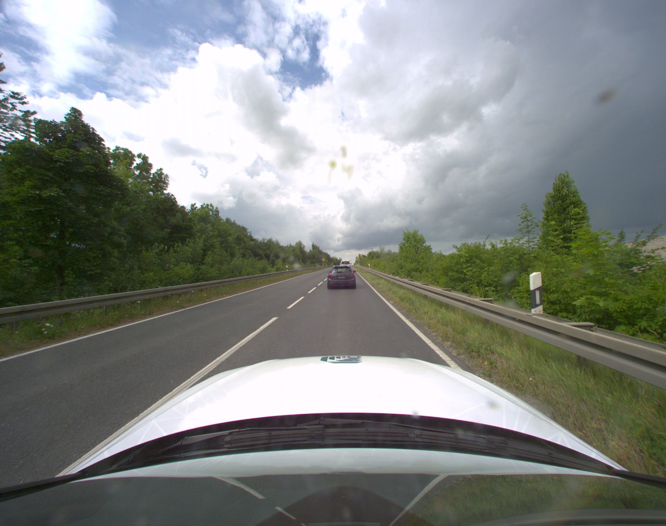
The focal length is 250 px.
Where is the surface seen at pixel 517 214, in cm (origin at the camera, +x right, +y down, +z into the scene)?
(536, -138, 744)

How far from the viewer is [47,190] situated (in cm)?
759

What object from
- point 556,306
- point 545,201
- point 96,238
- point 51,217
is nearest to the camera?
point 556,306

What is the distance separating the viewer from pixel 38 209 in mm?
7284

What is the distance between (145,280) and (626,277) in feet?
51.5

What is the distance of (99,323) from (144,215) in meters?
12.6

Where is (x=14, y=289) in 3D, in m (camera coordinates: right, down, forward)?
(-9.25, 0.79, 7.13)

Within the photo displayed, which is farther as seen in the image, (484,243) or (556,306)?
(484,243)

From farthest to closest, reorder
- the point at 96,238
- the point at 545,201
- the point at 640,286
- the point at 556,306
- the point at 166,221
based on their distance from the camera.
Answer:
the point at 166,221
the point at 545,201
the point at 96,238
the point at 556,306
the point at 640,286

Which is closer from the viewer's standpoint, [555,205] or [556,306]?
[556,306]

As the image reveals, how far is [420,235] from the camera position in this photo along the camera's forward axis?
848 inches

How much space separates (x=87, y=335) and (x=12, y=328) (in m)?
1.32

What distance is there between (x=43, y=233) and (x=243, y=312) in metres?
6.36

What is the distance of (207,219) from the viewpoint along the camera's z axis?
31153 mm

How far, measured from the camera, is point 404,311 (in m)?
7.81

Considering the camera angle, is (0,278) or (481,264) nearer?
(0,278)

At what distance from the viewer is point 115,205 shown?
913 centimetres

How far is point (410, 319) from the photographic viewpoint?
676 centimetres

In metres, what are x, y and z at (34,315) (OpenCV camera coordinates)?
(-6.51, 1.13, 5.35)

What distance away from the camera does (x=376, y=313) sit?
755cm

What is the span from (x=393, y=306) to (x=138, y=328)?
24.2 feet

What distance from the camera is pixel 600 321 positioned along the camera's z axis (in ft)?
18.0

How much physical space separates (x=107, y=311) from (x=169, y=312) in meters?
1.64
